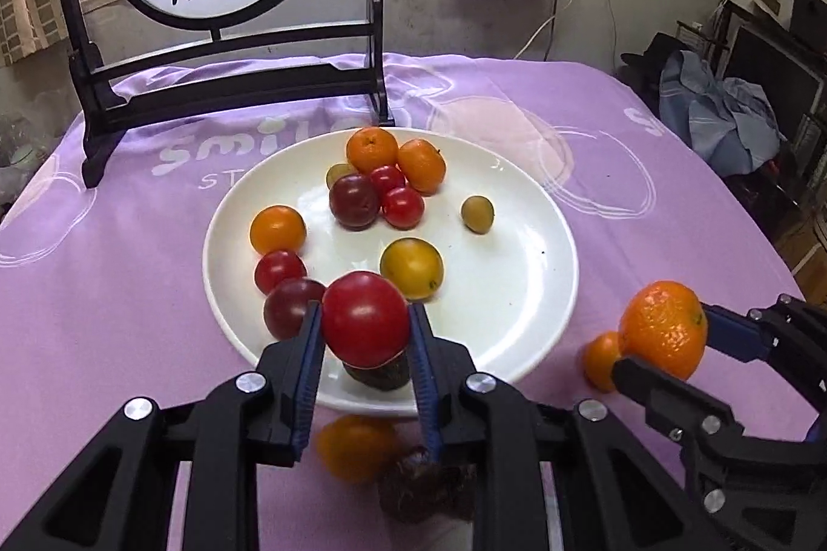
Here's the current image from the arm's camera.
Q1. Which lies at the greater depth: the white plate or the red tomato?
A1. white plate

Q2. Do you know how wide the red tomato is in mm? Roughly is fine.
A2. 26

Q3. Checking: how far is the dark wooden screen from my camera right now in mm? Roughly is fine.
A3. 309

